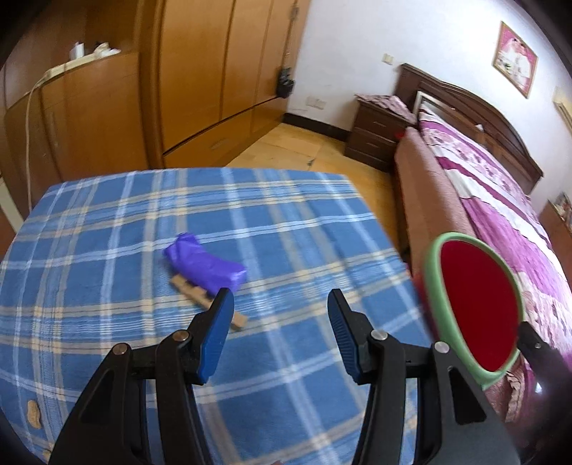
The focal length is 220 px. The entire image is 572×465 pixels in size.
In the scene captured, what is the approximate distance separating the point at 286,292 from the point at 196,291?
0.268 ft

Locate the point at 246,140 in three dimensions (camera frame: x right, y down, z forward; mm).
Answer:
(-252, -672, 1412)

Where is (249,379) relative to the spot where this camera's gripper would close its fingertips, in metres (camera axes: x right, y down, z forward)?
(-0.026, 0.074, 0.011)

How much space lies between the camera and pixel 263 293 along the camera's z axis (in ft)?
0.642

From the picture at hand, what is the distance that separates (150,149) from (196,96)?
284mm

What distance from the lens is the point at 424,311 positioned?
0.676 ft

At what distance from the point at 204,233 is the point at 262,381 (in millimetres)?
160

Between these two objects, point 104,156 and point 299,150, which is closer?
point 104,156

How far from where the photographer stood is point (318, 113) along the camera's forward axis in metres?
1.859

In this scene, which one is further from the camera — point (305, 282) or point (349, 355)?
point (305, 282)

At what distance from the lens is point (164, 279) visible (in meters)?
0.182

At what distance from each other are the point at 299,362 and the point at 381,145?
180.7 centimetres

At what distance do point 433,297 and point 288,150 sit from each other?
1604mm

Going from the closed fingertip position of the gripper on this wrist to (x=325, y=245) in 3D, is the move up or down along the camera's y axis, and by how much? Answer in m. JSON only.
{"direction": "up", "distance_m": 0.025}

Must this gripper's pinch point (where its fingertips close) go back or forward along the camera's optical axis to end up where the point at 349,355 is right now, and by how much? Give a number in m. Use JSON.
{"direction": "back", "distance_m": 0.058}

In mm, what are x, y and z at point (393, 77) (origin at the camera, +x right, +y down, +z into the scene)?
(960, -1391, 1365)

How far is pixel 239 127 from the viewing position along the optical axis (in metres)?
1.192

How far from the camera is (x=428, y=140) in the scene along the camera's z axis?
1.187 m

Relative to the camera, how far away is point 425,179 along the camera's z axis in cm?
91.4

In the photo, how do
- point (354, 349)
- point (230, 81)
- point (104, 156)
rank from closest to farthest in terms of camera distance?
1. point (354, 349)
2. point (104, 156)
3. point (230, 81)

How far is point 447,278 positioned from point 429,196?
66.8 cm

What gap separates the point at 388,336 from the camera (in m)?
0.070

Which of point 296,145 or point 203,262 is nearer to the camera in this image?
point 203,262

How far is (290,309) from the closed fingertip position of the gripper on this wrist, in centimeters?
6.6

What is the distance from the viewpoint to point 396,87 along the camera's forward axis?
1418 mm

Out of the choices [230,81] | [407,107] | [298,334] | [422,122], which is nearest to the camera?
[298,334]

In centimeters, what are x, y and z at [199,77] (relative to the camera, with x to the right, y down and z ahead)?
(-32.8, -62.5, 65.3)
